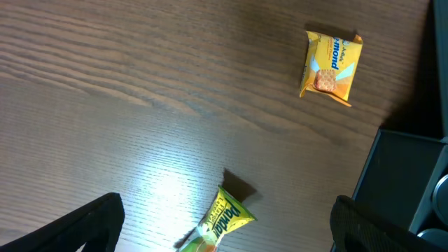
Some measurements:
<question>Tell me which way, left or right, the TCP should go for the yellow biscuit packet at pixel (333, 53). Answer in a sentence.</question>
<answer>Relative to the gripper, the yellow biscuit packet at pixel (333, 53) is on the right.</answer>
<question>how far ahead of the gripper tips is the green packet at pixel (227, 216) along its axis
Answer in a sentence.</question>
<answer>The fingertips would draw even with the green packet at pixel (227, 216) after a forward move of 109 mm.</answer>
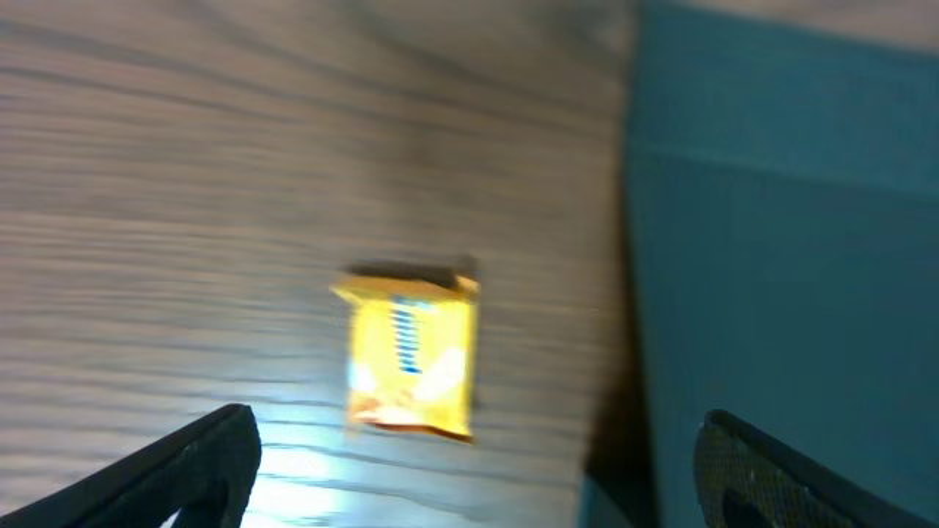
<question>Tell me which way, left or right, the TCP should go for the yellow cracker packet. Answer in a sentence.</question>
<answer>Relative to the gripper, the yellow cracker packet is on the left.</answer>
<question>how far ahead of the gripper tips is the yellow cracker packet along its axis
Answer in a sentence.</question>
<answer>The fingertips would draw even with the yellow cracker packet after a forward move of 97 mm.</answer>
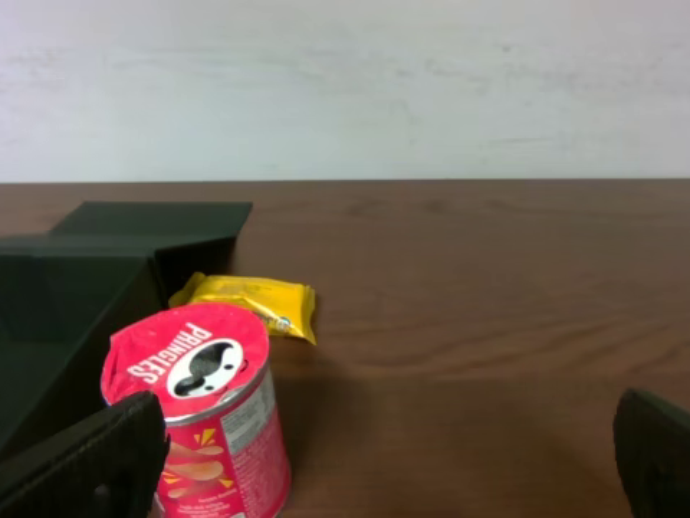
<question>Tell me which way, left or right, the TCP should go for the yellow biscuit packet. Answer in a sentence.</question>
<answer>Relative to the gripper, the yellow biscuit packet is on the left.</answer>
<question>how far ahead of the gripper tips is the red can along its axis
Answer in a sentence.</question>
<answer>The fingertips would draw even with the red can after a forward move of 93 mm.</answer>
